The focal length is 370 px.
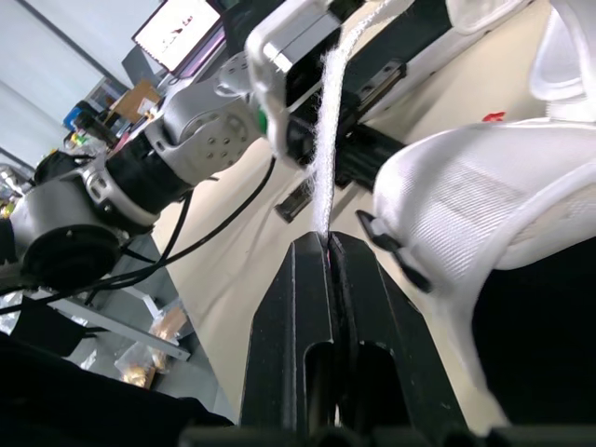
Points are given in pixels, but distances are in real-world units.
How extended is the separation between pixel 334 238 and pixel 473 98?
0.227 metres

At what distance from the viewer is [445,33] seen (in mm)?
312

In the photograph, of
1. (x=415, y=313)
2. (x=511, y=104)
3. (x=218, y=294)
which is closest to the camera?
(x=415, y=313)

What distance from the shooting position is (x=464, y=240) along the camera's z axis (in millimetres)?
102

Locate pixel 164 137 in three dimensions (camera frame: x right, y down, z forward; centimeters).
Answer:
(-9.3, -6.1, 25.0)

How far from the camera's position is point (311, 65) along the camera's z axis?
17.5 centimetres

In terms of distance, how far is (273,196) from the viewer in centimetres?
35.9

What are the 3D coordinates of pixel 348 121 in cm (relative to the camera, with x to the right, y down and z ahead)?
(2.9, -6.2, 21.6)

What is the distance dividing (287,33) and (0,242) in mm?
255

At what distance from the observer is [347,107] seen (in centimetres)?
21.4

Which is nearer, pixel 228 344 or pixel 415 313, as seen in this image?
pixel 415 313

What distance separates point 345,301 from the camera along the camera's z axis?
2.71 inches

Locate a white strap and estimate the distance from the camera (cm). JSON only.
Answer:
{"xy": [326, 150], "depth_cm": 9.6}

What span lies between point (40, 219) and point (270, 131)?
179 mm

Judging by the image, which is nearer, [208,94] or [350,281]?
[350,281]

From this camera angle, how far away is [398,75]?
0.741ft

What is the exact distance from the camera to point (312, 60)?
0.173 metres

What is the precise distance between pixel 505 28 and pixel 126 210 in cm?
32.6
